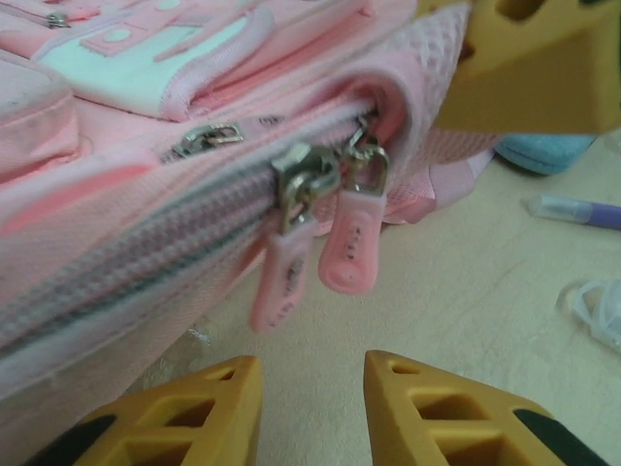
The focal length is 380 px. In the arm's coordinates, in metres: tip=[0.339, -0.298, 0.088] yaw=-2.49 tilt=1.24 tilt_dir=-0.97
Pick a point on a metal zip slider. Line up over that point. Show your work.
Metal zip slider: pixel (309, 170)
Going straight down, the gripper lands at: (285, 449)
Gap right in the image: about -0.006 m (as if seen from straight overhead; perspective puts the point's pixel right of the landing spot)
Gap up in the image: about 0.012 m
Image right, in the arm's axes = (cos(yaw), sin(yaw)) = (cos(-2.49), sin(-2.49)) = (-0.795, -0.606)
Image up, in the arm's axes = (-sin(yaw), cos(yaw)) = (0.606, -0.795)
Move = gap right * image right + gap up * image up = -0.006 * (-0.795, -0.606) + 0.012 * (0.606, -0.795) = (0.012, -0.006) m
Target = tip + move = (0.339, -0.298) + (0.012, -0.006) = (0.351, -0.304) m
Length of the move = sqrt(0.012^2 + (-0.006)^2) = 0.013 m
Already lined up (within 0.02 m)? 0.013 < 0.02, so yes
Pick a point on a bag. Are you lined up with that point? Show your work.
Bag: pixel (143, 203)
Going straight down, the gripper lands at: (285, 449)
Gap right in the image: about -0.032 m
Gap up in the image: about 0.002 m
Image right, in the arm's axes = (cos(yaw), sin(yaw)) = (cos(-2.49), sin(-2.49)) = (-0.795, -0.606)
Image up, in the arm's axes = (-sin(yaw), cos(yaw)) = (0.606, -0.795)
Move = gap right * image right + gap up * image up = -0.032 * (-0.795, -0.606) + 0.002 * (0.606, -0.795) = (0.027, 0.018) m
Target = tip + move = (0.339, -0.298) + (0.027, 0.018) = (0.366, -0.280) m
Length of the move = sqrt(0.027^2 + 0.018^2) = 0.032 m
Lined up (within 0.02 m)? 0.032 >= 0.02, so no
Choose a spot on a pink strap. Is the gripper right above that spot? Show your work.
Pink strap: pixel (151, 18)
Going straight down, the gripper lands at: (285, 449)
Gap right in the image: about -0.082 m
Gap up in the image: about 0.164 m
Image right, in the arm's axes = (cos(yaw), sin(yaw)) = (cos(-2.49), sin(-2.49)) = (-0.795, -0.606)
Image up, in the arm's axes = (-sin(yaw), cos(yaw)) = (0.606, -0.795)
Move = gap right * image right + gap up * image up = -0.082 * (-0.795, -0.606) + 0.164 * (0.606, -0.795) = (0.165, -0.081) m
Target = tip + move = (0.339, -0.298) + (0.165, -0.081) = (0.504, -0.379) m
Length of the move = sqrt(0.165^2 + (-0.081)^2) = 0.184 m
Lined up (within 0.02 m)? 0.184 >= 0.02, so no
